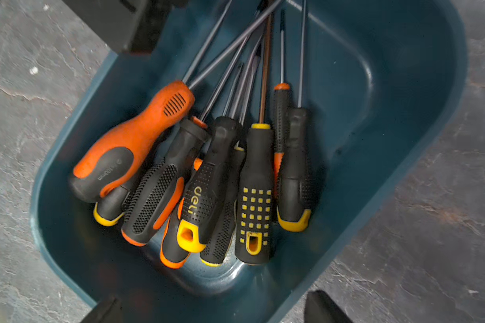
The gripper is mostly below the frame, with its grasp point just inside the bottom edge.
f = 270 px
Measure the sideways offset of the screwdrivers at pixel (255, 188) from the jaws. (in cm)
Right by 2.9cm
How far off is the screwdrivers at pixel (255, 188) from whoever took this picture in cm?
18.8cm
